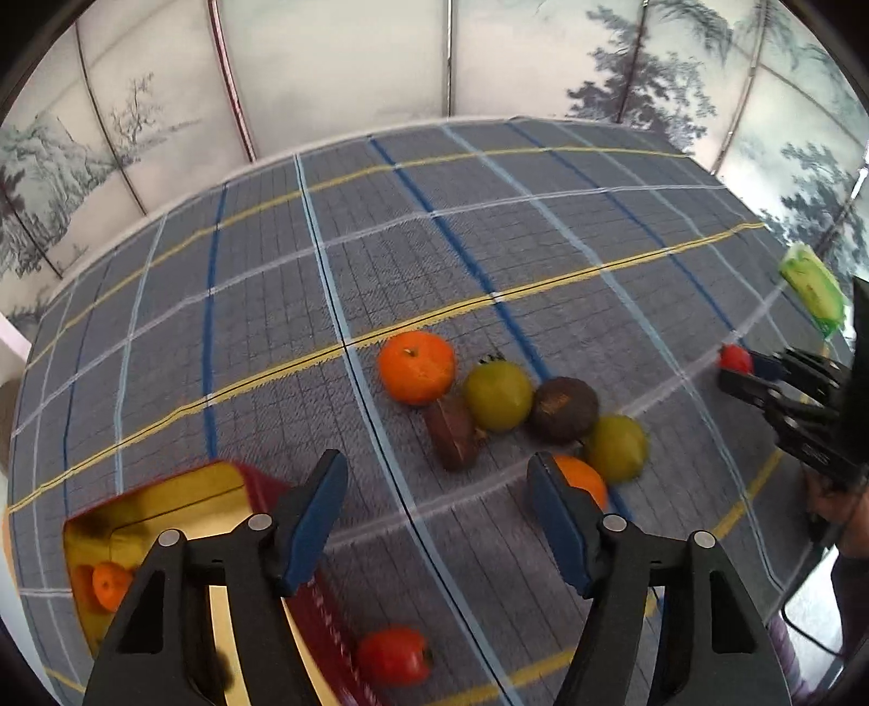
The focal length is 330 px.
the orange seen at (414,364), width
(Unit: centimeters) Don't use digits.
four centimetres
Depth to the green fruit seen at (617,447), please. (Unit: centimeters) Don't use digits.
fourteen centimetres
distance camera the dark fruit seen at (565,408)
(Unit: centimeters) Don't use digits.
sixteen centimetres
